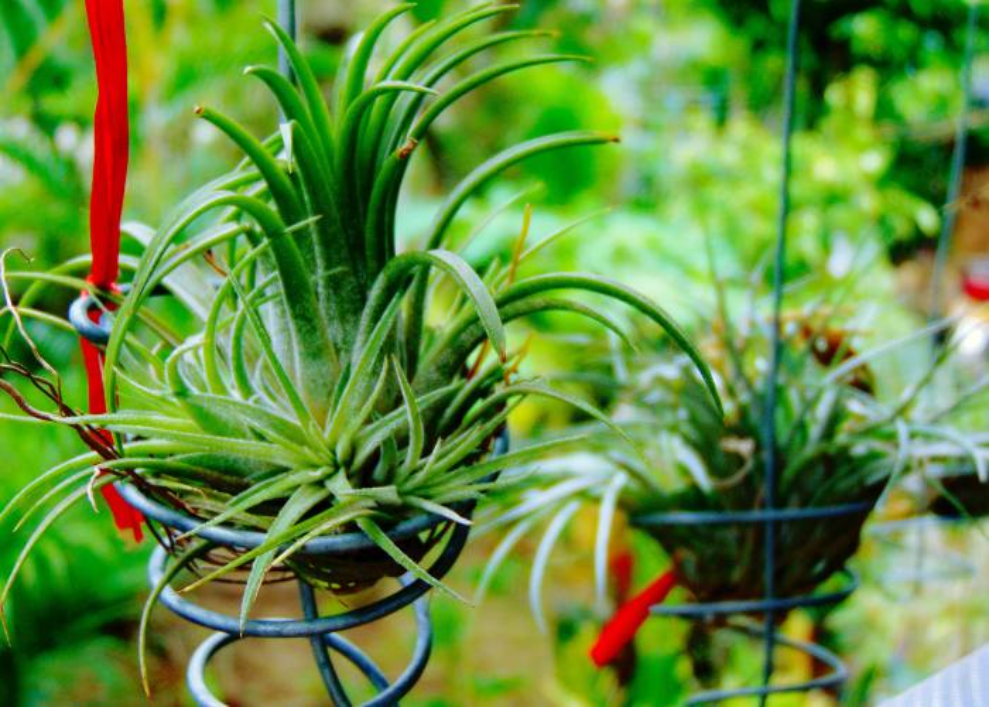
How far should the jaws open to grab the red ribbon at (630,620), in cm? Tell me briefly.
Just about 1.1 centimeters.
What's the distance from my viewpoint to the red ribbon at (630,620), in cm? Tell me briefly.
Somewhere near 55.1 centimeters.
